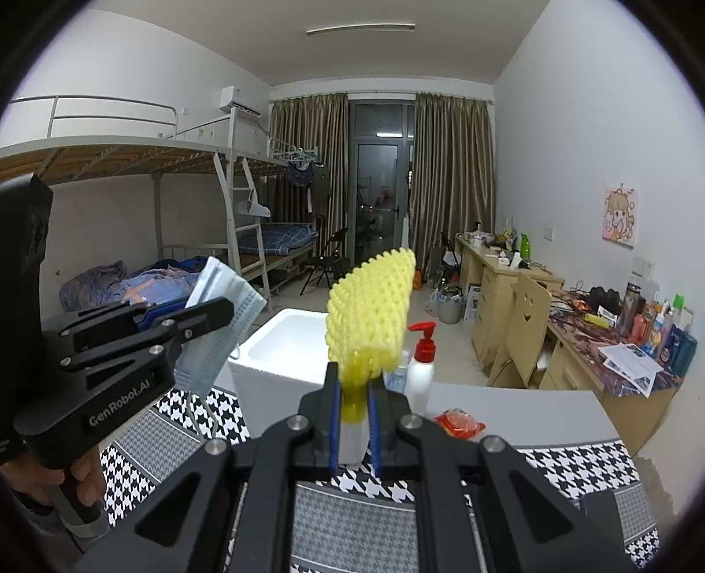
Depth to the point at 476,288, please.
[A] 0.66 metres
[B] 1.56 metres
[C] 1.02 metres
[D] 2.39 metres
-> D
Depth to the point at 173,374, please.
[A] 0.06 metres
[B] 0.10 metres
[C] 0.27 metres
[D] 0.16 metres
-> B
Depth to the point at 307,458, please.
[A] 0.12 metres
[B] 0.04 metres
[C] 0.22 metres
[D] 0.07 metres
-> D
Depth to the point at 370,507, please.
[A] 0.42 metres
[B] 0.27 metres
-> B
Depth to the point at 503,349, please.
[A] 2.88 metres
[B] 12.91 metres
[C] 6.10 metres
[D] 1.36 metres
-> D
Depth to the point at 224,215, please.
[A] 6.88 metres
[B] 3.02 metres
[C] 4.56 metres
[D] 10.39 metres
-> B
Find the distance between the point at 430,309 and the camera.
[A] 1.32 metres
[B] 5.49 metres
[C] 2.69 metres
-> C
